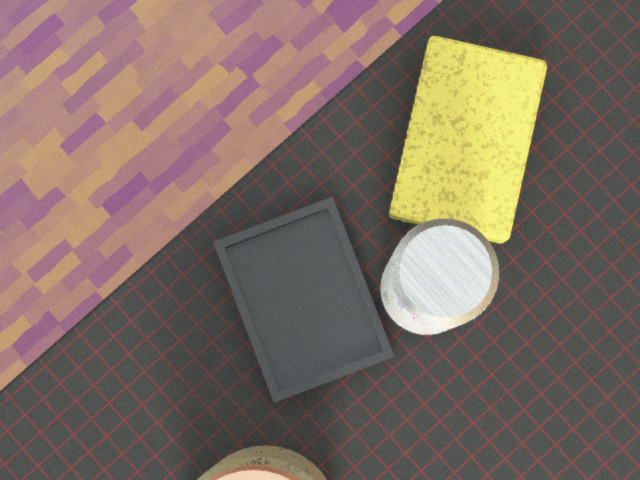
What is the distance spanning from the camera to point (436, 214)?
0.809 m

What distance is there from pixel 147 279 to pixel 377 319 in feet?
0.444

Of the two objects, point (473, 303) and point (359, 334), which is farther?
point (359, 334)

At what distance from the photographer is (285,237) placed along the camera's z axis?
0.829 metres

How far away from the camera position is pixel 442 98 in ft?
2.675

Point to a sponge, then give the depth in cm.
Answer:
(468, 137), 81.3 cm

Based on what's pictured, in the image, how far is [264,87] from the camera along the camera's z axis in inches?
66.01

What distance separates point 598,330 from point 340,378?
0.497 ft

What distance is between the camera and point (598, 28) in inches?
33.22

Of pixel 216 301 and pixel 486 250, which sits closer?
pixel 486 250

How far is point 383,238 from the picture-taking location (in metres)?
0.832

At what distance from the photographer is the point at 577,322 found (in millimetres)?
827

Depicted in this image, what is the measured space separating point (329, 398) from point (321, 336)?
0.118 feet

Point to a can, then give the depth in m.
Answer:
[439, 277], 0.695 m

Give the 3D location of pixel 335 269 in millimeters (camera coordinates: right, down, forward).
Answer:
(9, 17, 827)

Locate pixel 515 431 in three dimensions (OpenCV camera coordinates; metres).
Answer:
(0.112, 0.110, 0.821)

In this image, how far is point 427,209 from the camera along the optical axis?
0.809 meters

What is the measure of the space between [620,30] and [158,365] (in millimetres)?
334
